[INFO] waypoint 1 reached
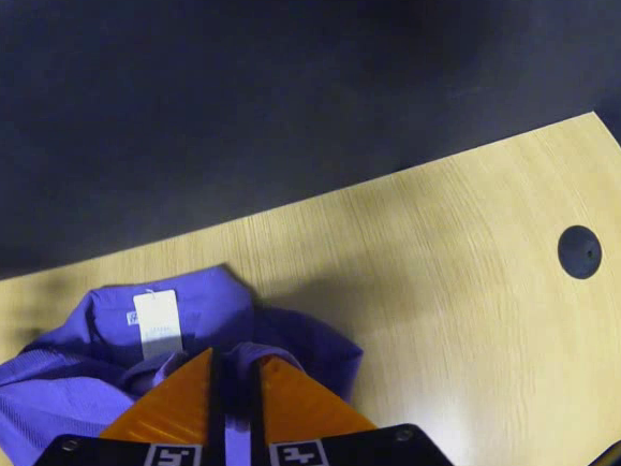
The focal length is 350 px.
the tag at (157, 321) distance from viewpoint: 32.1 cm
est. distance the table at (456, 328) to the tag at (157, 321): 29.2 cm
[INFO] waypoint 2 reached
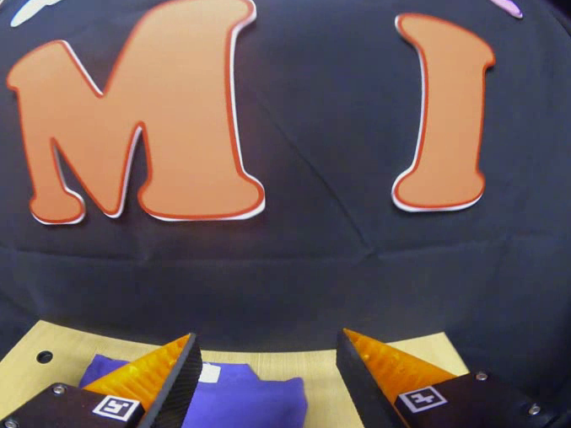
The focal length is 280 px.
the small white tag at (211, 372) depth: 43.7 cm
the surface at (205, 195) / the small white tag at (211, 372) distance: 40.5 cm
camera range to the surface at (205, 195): 31.8 cm
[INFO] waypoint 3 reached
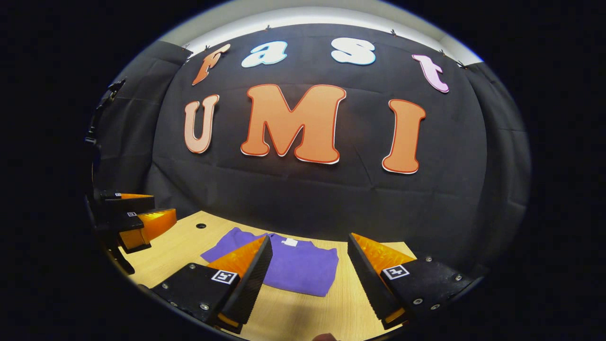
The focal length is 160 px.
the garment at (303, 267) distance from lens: 41.9 cm
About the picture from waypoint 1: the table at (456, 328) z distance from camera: 28.3 cm
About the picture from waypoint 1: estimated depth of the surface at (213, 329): 30.9 cm
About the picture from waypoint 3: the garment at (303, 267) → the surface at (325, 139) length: 49.5 cm
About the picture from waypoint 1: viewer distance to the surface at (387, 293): 30.9 cm
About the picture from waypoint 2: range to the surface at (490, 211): 37.1 cm
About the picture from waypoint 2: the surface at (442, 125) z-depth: 29.9 cm
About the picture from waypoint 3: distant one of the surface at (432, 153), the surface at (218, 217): The surface at (218, 217)
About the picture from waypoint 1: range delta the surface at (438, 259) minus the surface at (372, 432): 23.3 cm
